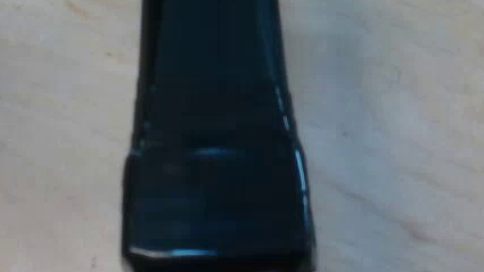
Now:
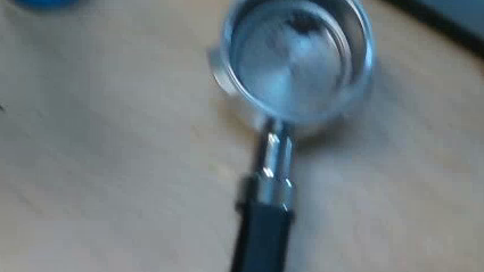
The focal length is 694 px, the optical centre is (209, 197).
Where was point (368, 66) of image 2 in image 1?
out of view
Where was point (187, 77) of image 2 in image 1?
out of view
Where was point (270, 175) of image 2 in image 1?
hidden
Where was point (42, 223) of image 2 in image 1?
out of view
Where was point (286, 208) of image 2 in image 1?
hidden
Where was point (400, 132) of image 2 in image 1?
out of view
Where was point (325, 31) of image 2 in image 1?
out of view
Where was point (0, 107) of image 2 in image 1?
out of view
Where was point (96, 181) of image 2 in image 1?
out of view
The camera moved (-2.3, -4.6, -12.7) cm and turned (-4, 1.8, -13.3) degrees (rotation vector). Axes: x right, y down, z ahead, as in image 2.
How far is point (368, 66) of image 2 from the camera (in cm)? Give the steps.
Match in image 1: out of view, so can't triangulate
Depth by eye ≈ 26.6 cm
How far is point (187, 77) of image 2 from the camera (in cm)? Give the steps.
Match in image 1: out of view, so can't triangulate
Depth by eye ≈ 33.1 cm
